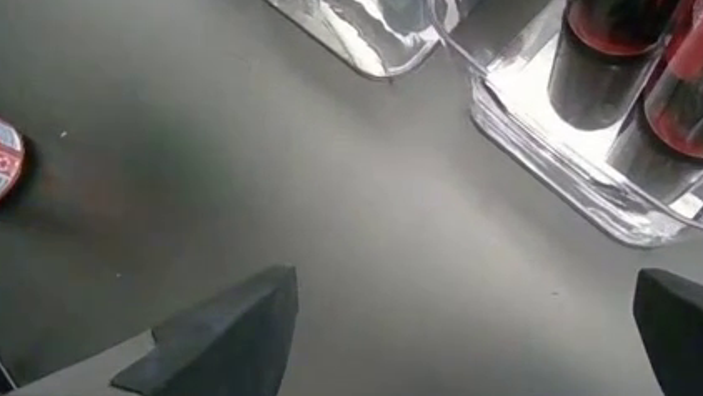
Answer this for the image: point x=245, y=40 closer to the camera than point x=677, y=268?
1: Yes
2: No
2: No
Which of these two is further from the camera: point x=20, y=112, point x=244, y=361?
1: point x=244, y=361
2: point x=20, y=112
2: point x=20, y=112
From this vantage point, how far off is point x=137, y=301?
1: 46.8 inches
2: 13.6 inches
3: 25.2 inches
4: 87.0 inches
2: 13.6 inches
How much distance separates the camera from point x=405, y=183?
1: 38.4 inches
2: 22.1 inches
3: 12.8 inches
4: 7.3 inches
3: 12.8 inches
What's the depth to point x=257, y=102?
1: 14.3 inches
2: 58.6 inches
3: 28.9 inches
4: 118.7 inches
1: 14.3 inches
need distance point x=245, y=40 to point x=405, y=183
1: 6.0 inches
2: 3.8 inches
1: 6.0 inches
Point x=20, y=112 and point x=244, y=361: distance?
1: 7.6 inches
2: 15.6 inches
2: 15.6 inches
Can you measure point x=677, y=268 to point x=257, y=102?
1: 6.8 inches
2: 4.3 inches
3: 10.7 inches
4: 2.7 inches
3: 10.7 inches
